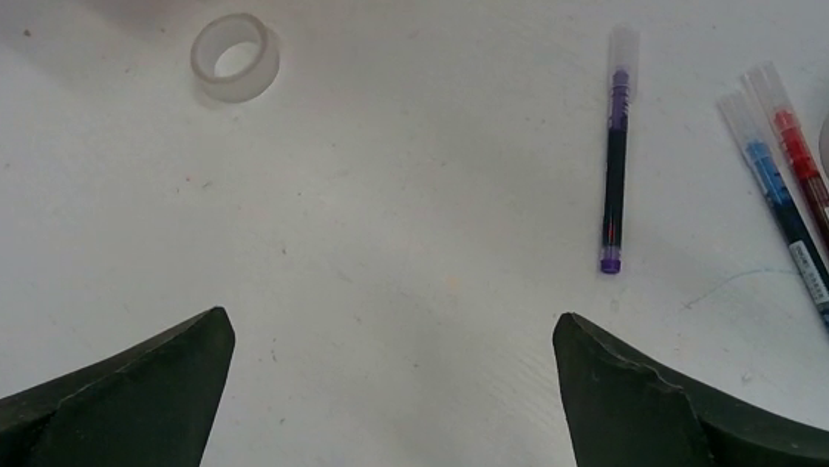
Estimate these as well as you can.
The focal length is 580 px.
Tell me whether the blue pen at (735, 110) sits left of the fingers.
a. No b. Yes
a
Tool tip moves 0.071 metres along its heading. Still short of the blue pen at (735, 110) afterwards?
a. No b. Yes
b
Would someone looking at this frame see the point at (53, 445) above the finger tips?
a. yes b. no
b
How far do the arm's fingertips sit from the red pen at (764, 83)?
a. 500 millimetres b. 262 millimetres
b
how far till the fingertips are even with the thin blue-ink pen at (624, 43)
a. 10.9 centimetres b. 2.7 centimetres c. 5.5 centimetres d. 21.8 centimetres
d
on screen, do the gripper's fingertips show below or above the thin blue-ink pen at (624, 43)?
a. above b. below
b
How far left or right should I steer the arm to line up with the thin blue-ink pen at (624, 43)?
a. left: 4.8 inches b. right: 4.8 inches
b
